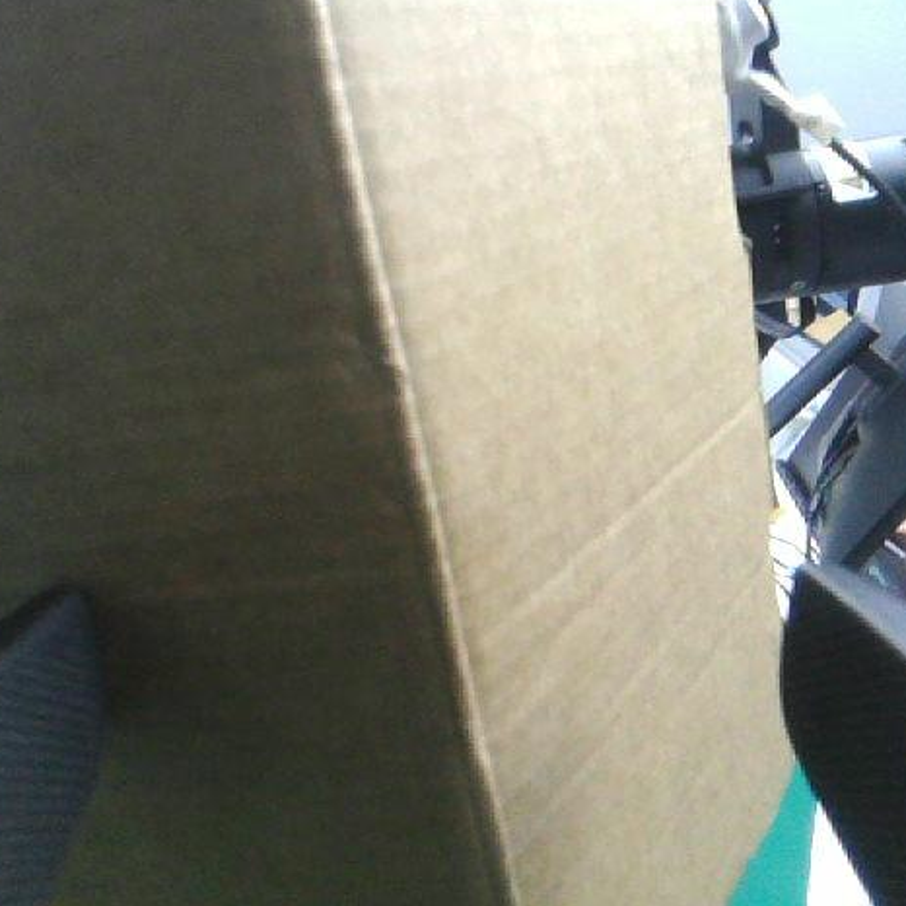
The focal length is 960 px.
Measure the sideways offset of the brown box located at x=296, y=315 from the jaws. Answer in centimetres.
left: 1.6 centimetres
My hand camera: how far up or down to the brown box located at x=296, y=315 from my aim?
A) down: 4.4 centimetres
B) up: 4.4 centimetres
B)
